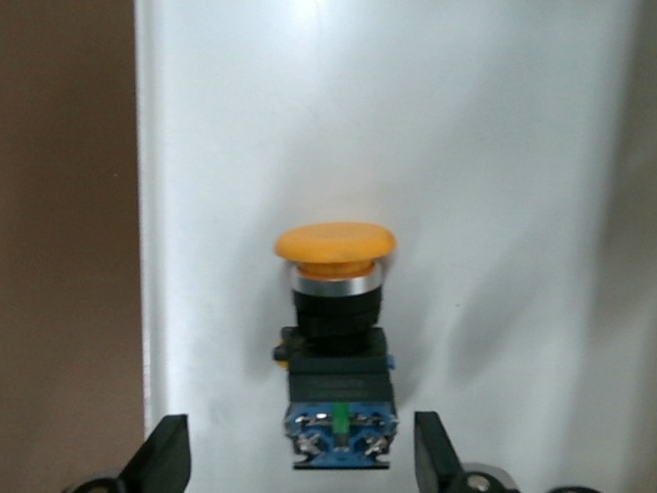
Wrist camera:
Prompt: Could you estimate how far the button at pixel [333, 325] is from the camera?
Response: Its depth is about 23.6 cm.

Prompt: Where along the depth axis is the surface at [180, 473], counting from the camera?
Response: Approximately 14.5 cm.

Prompt: At what distance from the camera does the surface at [358, 406] appear?
Response: About 22.0 cm from the camera.

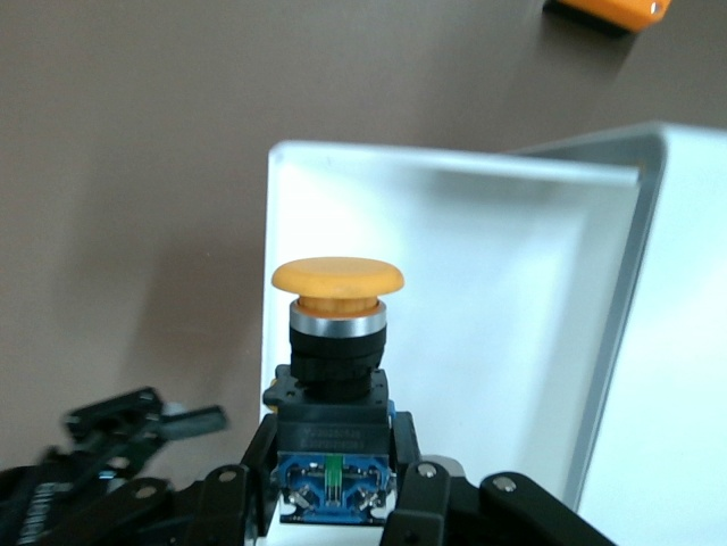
Prompt: Could you estimate how far the surface at [418, 58] is from the camera?
Response: Its depth is about 40.9 cm.

Prompt: Where along the depth axis is the tray at pixel [499, 341], counting from the camera?
Response: Approximately 28.7 cm.

Prompt: At what distance from the camera does the surface at [398, 58] appear?
Response: About 41.0 cm from the camera.

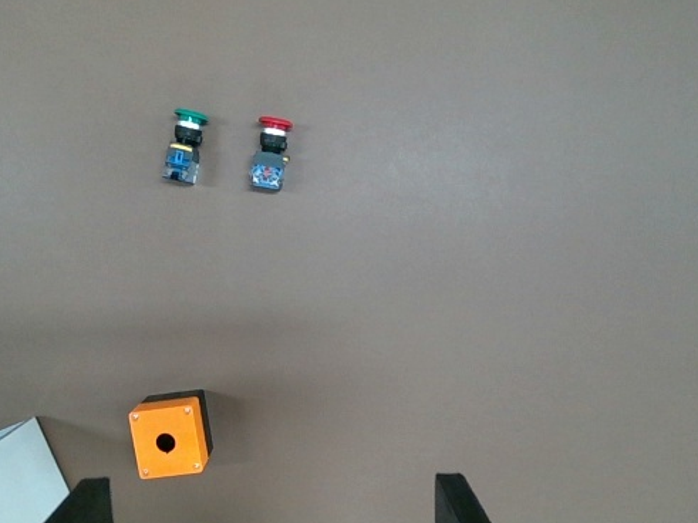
Prompt: Could you estimate how far the surface at [506, 249] is from the camera?
Response: Its depth is about 65.6 cm.

Prompt: Where along the depth axis is the surface at [240, 243], counting from the camera?
Response: Approximately 64.0 cm.

Prompt: At what distance from the camera does the surface at [262, 326] appear?
Response: About 64.7 cm from the camera.

